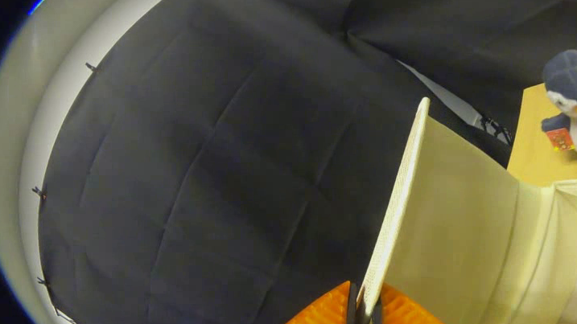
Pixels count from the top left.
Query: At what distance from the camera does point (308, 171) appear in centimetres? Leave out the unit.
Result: 84.6
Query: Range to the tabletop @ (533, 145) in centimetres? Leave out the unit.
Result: 40.0
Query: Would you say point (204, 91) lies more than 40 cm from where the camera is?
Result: Yes
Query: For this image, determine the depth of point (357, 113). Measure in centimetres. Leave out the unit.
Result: 86.7
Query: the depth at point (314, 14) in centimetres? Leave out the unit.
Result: 84.9
